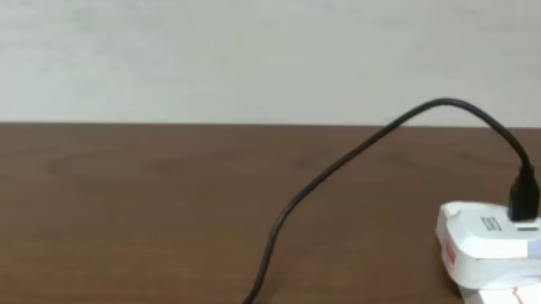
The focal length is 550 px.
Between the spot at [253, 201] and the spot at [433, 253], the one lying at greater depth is the spot at [253, 201].
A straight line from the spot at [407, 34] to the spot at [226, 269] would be 32.4 centimeters long.
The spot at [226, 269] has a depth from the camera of 39.0 centimeters.
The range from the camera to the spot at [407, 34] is 57.4 centimeters.
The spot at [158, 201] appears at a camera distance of 47.7 centimeters.
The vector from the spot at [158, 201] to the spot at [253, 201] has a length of 8.2 centimeters.
